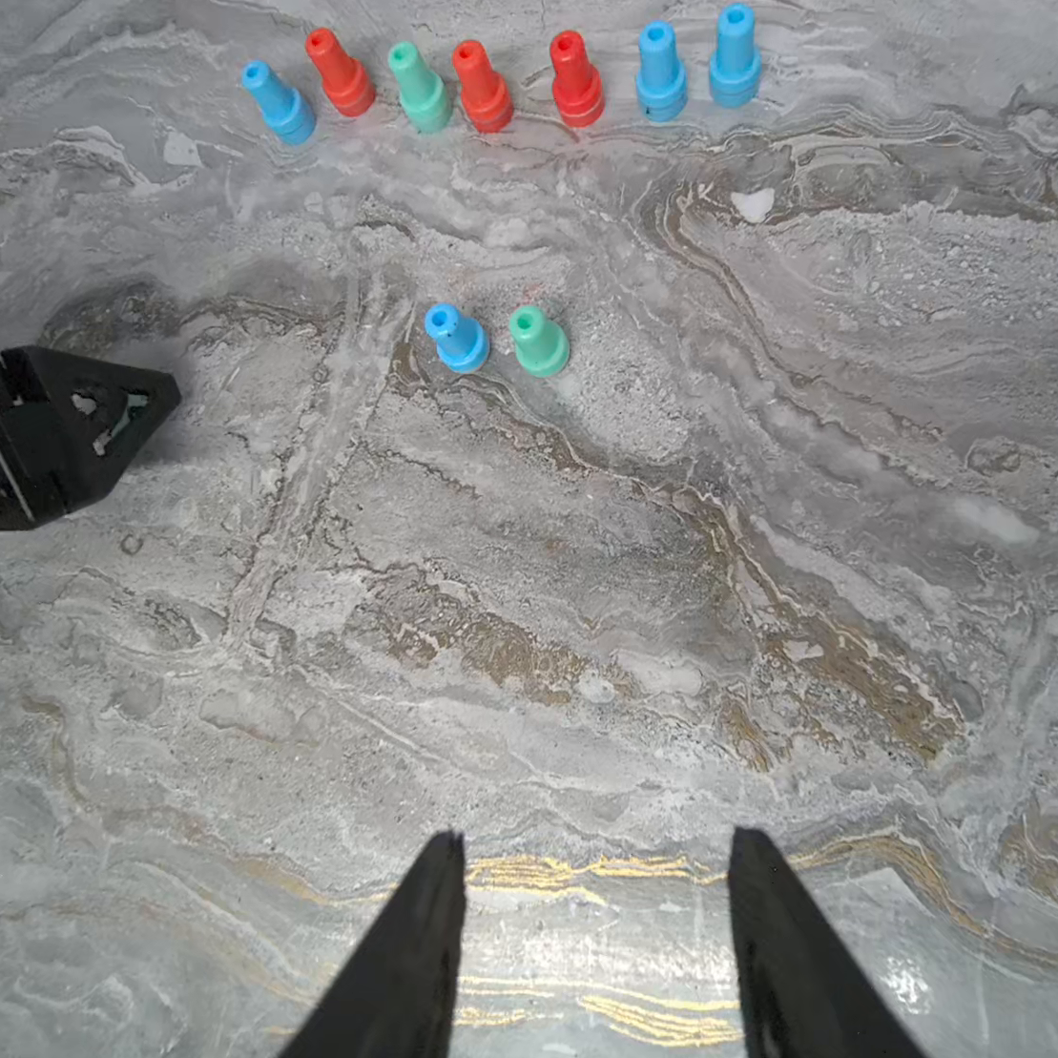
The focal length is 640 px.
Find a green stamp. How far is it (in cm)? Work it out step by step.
Location: (536, 342)
Endpoints: (527, 304), (551, 376)
Apparent span = √((551 − 527)² + (376 − 304)²) = 76 px
Actual span ≈ 3.4 cm
Distance from the camera = focal length × actual span ÷ apparent span = 640 × 3.4 ÷ 76 = 28.6 cm
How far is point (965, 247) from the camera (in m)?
0.298
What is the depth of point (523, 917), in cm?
27.7
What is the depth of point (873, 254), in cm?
30.6
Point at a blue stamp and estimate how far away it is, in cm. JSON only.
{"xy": [455, 339], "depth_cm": 30.8}
